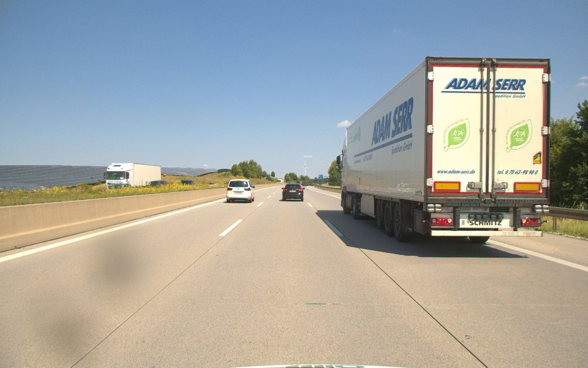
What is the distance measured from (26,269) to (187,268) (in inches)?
110

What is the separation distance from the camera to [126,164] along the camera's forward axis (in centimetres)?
6282

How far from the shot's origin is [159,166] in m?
75.6

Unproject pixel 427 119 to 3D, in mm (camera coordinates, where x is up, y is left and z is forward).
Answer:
(1198, -2634, 10081)

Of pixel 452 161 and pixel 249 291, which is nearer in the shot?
pixel 249 291

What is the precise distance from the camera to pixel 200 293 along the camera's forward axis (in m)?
6.75

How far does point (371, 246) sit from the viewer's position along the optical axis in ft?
39.0

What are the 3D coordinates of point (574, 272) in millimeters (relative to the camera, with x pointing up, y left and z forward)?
(-1529, -4837, 8673)

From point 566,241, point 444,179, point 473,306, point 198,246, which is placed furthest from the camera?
point 566,241

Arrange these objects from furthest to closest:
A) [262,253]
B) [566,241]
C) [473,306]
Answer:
1. [566,241]
2. [262,253]
3. [473,306]

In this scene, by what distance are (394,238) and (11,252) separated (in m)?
9.31

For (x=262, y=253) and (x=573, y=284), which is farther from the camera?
(x=262, y=253)

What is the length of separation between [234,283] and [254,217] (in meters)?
13.6

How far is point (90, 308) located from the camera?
5.98m

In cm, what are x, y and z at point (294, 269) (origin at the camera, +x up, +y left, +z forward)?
(-148, 7, 872)

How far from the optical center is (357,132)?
2014cm

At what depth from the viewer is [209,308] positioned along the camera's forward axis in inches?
236

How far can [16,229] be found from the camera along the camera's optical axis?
36.8 ft

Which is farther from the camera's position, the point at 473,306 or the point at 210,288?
the point at 210,288

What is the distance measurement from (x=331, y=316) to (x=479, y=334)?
62.7 inches

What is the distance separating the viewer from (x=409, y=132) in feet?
38.4

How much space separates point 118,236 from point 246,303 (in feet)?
28.9

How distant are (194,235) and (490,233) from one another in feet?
25.9
